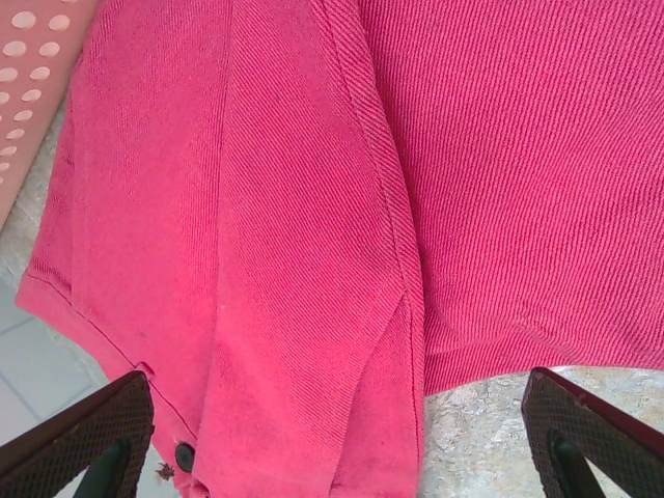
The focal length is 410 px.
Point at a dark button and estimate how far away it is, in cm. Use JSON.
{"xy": [185, 451], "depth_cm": 29.6}
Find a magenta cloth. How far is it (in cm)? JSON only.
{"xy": [328, 213], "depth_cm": 16.1}
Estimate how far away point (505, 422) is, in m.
0.19
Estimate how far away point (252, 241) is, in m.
0.18
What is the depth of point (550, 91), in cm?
12.1
